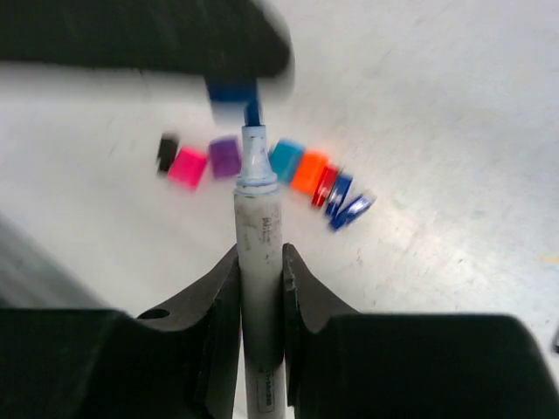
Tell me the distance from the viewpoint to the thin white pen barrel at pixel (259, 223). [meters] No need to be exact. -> 0.10 m.
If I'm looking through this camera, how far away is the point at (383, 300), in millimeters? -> 259 mm.
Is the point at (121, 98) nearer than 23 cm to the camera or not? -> No.
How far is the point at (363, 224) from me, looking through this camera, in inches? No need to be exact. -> 11 in.
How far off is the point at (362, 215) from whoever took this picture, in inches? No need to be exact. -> 11 in.
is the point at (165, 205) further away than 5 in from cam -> Yes.
